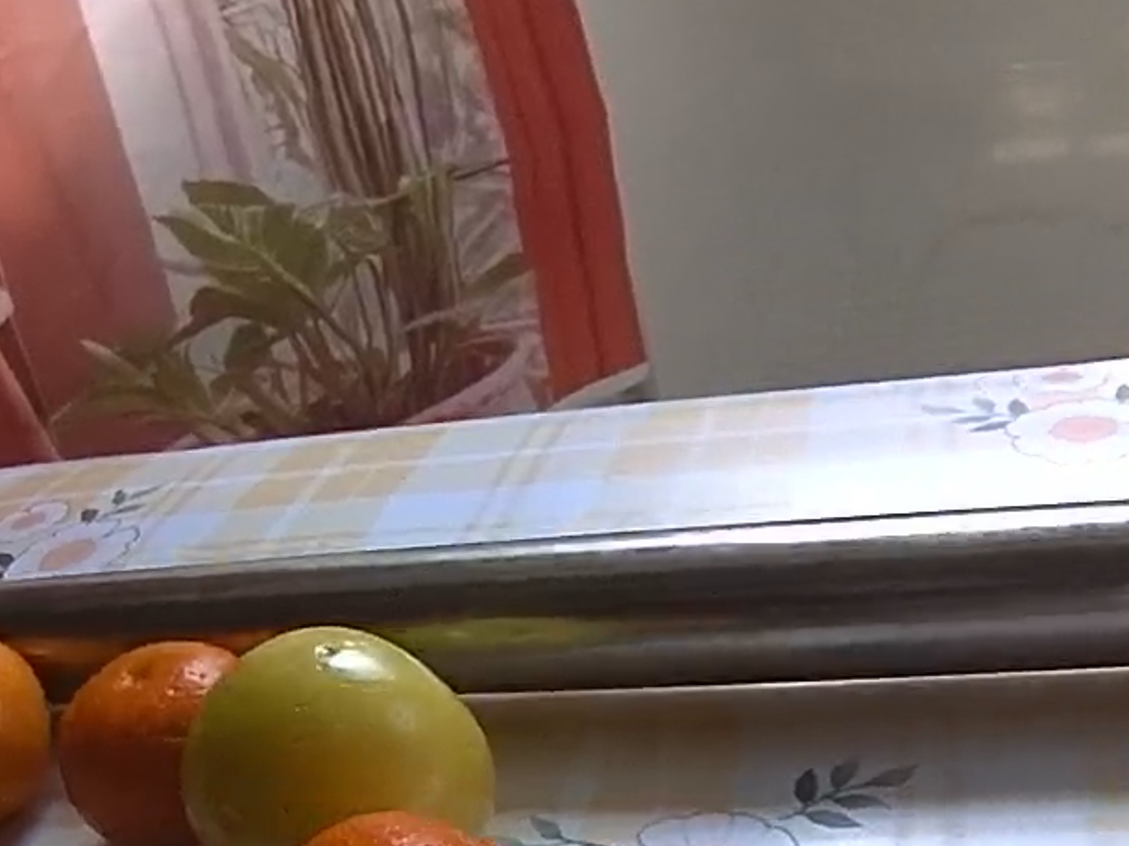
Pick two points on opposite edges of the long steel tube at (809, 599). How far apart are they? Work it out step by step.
Physical size ≈ 2.7 cm
Edge pixels: (806, 522), (814, 679)
Size in pixels = sqrt((814 - 806)^2 + (679 - 522)^2) = 157 px
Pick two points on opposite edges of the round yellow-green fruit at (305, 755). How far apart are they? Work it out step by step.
Physical size ≈ 4.5 cm
Edge pixels: (184, 793), (465, 707)
Size in pixels = sqrt((465 - 184)^2 + (793 - 707)^2) = 294 px
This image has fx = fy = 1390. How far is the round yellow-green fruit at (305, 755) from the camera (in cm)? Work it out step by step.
Distance from the camera = focal length * physical size / size in pixels = 1390 * 4.5 / 294 = 21.3 cm
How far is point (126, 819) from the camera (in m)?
0.237
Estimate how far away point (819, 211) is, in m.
1.223
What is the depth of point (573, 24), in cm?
102.7
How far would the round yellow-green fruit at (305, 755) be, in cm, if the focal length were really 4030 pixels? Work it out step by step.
Distance from the camera = focal length * physical size / size in pixels = 4030 * 4.5 / 294 = 61.7 cm
